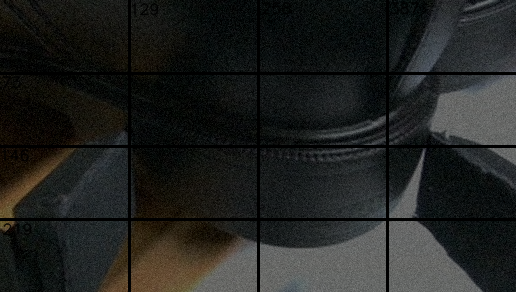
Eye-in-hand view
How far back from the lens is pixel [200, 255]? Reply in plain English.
The camera is separated from pixel [200, 255] by 131 mm.
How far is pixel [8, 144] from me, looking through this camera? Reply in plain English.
Seen from the camera, pixel [8, 144] lies at a depth of 149 mm.
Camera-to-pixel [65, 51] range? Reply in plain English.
The z-distance from the camera to pixel [65, 51] is 87 mm.
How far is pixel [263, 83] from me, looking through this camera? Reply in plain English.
The picture puts pixel [263, 83] at a depth of 73 mm.
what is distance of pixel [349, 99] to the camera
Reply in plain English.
From the lens, pixel [349, 99] is about 76 mm away.
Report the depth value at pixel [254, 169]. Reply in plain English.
Pixel [254, 169] appears at a camera distance of 81 mm.
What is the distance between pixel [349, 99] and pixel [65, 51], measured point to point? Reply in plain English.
Straight-line distance, pixel [349, 99] to pixel [65, 51]: 65 mm.
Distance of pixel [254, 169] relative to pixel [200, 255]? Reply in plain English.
Between pixel [200, 255] and pixel [254, 169], the distance is 63 mm.
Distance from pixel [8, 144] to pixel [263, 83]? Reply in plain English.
The real-world distance between pixel [263, 83] and pixel [8, 144] is approximately 128 mm.
